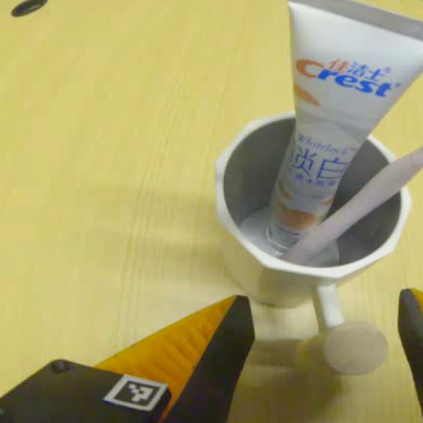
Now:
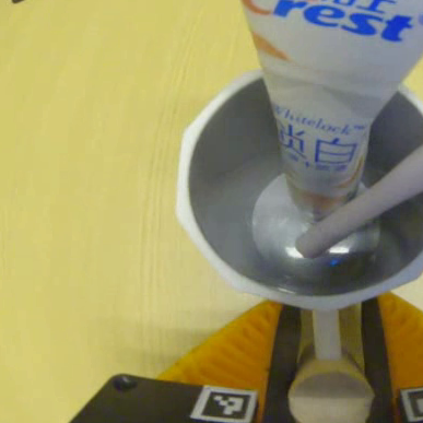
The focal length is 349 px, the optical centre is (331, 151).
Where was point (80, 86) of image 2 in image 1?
[78, 105]
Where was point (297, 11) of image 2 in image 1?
[332, 77]
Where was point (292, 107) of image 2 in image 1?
[312, 136]
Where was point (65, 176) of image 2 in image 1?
[55, 182]
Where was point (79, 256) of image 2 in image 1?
[60, 257]
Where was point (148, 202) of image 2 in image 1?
[136, 216]
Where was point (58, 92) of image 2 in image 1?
[55, 105]
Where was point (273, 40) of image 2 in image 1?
[312, 92]
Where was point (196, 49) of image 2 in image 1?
[189, 92]
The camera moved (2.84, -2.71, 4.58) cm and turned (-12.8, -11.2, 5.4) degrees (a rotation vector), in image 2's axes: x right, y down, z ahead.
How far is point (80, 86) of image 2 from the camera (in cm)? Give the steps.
Same point in image 1: (78, 105)
Lens distortion: too large to triangulate
Depth by eye ≈ 23.6 cm
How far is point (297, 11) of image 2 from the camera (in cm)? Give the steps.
Same point in image 1: (332, 77)
Lens distortion: too large to triangulate
Depth by eye ≈ 6.1 cm
